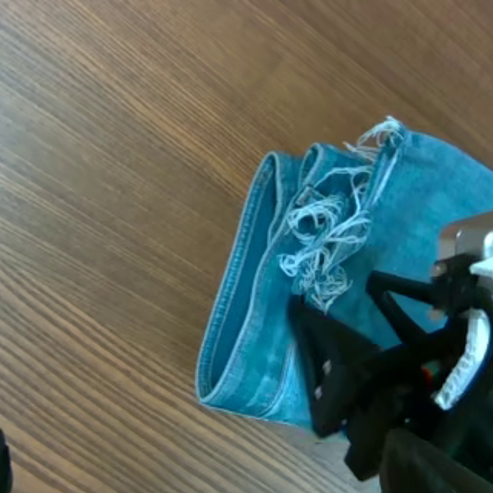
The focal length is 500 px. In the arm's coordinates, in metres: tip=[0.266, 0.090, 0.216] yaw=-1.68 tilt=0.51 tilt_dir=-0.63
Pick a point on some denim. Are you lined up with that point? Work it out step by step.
Denim: at (350, 206)
Spot straight below the gripper: (101, 323)
Gap right in the picture ≈ 0.143 m
Gap up in the picture ≈ 0.074 m
Picture right, in the arm's axes = (cos(yaw), sin(yaw)) = (cos(-1.68), sin(-1.68)) = (-0.109, -0.994)
Picture up, in the arm's axes = (-sin(yaw), cos(yaw)) = (0.994, -0.109)
Move = gap right × picture right + gap up × picture up = 0.143 × (-0.109, -0.994) + 0.074 × (0.994, -0.109) = (0.058, -0.150) m
Target = tip + move = (0.266, 0.090) + (0.058, -0.150) = (0.324, -0.060) m
Distance to move = √(0.058² + (-0.150)²) = 0.161 m
Lined up (within 0.02 m)? 0.161 ≥ 0.02, so no
